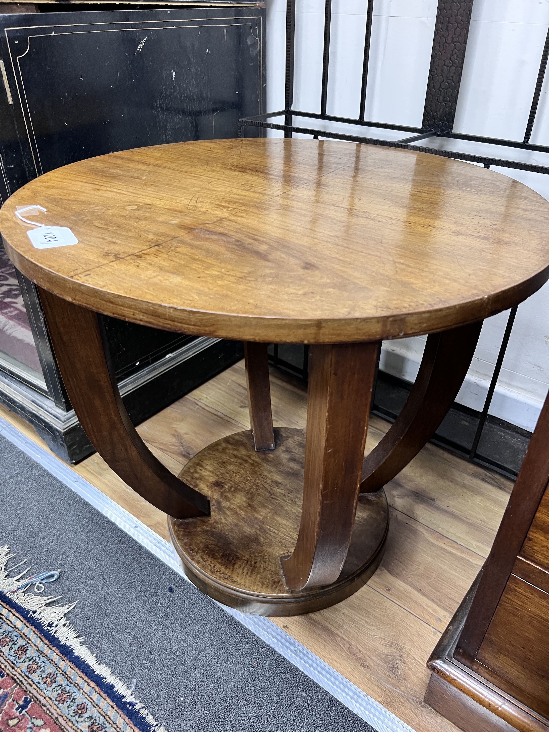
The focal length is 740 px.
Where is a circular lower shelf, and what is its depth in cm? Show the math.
Pixel: (265, 528)
Endpoints: (179, 476), (366, 579)
Apparent span = √((366 − 179)² + (579 − 476)²) = 213 px
Real span ≈ 36.7 cm
Depth = focal length × real span / apparent span = 740 × 36.7 / 213 = 127.5 cm
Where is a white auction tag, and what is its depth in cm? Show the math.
Pixel: (51, 237)
Endpoints: (28, 236), (75, 237)
Apparent span = √((75 − 28)² + (237 − 236)²) = 47 px
Real span ≈ 5.6 cm
Depth = focal length × real span / apparent span = 740 × 5.6 / 47 = 88.2 cm
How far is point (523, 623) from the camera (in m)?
0.921
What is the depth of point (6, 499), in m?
1.407
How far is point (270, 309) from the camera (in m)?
0.746
